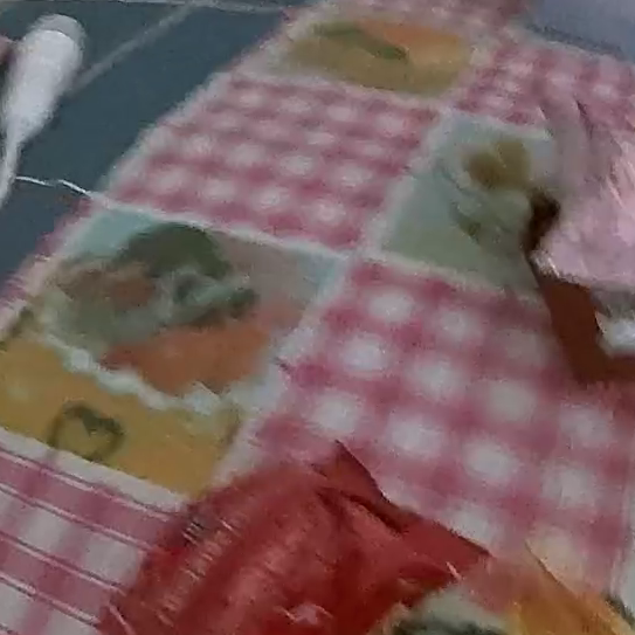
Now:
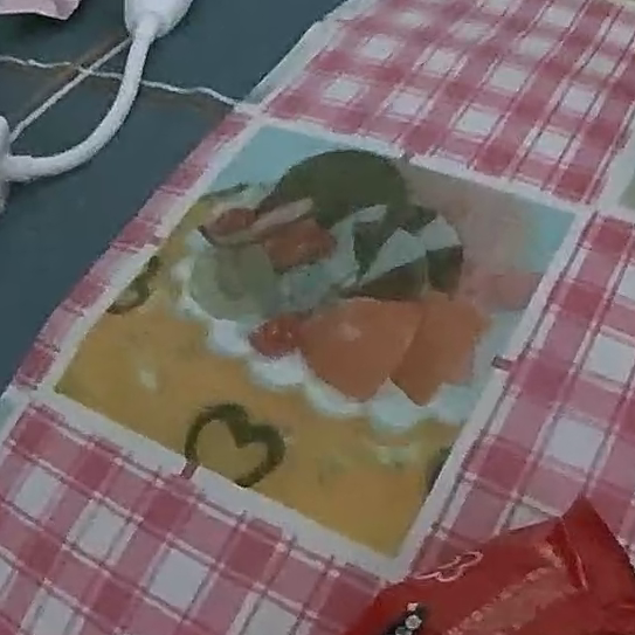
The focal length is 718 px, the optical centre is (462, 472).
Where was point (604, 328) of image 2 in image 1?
[363, 335]
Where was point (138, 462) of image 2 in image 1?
[12, 451]
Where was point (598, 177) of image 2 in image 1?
[362, 231]
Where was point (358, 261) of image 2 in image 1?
[178, 303]
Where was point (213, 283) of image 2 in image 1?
[69, 323]
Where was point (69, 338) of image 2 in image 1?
out of view
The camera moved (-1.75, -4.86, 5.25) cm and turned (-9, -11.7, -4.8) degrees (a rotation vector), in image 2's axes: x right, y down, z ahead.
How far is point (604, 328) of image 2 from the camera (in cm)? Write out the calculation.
In image 1: (363, 335)
Lens distortion: small
Without the rotation = (363, 335) rotated by (9, 11.7, 4.8) degrees = (526, 212)
Parallax in y = 212 - 328 = -116 px
Pixels from centre = 212 - 472 = -260 px
Depth = (focal length × move down - pixels from centre × move ahead) / parallax = (718 × (-4.86) - (-260) × 5.25) / (-116) = (-3489.48 - (-1365)) / (-116) = -2124.48 / (-116) = 18.3 cm
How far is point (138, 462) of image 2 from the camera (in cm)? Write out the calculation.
In image 1: (12, 451)
Lens distortion: too large to triangulate
Depth ≈ 17.2 cm
